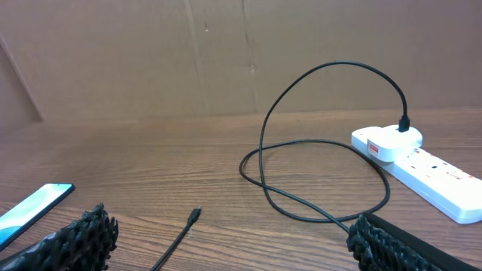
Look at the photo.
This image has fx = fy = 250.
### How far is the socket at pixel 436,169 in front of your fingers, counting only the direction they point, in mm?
201 mm in the pointing direction.

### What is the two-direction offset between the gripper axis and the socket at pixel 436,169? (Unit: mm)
It's 259 mm to the right and 104 mm down in the gripper's frame.

